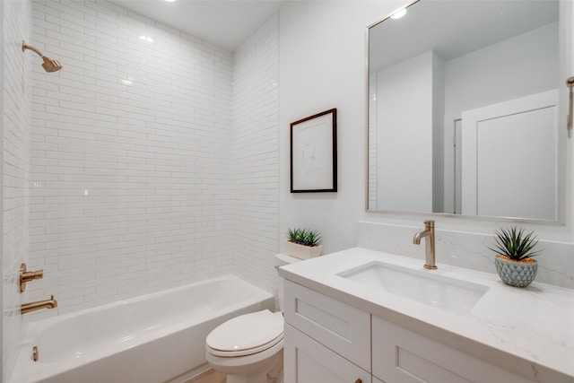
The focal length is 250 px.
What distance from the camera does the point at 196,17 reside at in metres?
2.22

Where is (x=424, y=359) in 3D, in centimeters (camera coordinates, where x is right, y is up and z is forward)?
(36, -44, 65)

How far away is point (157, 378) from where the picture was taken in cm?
162

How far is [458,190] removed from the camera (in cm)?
113

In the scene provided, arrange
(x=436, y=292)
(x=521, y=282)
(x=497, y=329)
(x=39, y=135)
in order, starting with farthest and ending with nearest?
(x=39, y=135)
(x=436, y=292)
(x=521, y=282)
(x=497, y=329)

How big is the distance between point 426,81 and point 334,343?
4.17 feet

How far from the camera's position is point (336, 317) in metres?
0.87

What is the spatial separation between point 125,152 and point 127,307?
4.24 ft

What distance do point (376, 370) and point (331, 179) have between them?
1.13m

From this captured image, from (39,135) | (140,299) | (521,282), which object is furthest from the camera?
(140,299)

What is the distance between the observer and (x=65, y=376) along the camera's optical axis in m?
1.32

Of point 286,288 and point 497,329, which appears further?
point 286,288

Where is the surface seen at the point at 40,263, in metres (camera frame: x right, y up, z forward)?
(-1.75, -0.51, 1.78)

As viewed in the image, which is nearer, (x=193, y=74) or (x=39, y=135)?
(x=39, y=135)

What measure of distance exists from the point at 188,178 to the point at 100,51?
3.99 ft

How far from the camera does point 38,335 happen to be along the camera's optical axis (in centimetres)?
164

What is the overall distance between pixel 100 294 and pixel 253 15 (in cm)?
267

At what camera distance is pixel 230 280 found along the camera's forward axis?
2572mm

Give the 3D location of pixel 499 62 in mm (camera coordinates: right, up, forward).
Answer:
(862, 525, 1019)

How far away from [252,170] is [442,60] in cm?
174

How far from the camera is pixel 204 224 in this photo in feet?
8.43

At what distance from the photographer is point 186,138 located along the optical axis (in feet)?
8.07

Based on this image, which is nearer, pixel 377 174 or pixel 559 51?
pixel 559 51
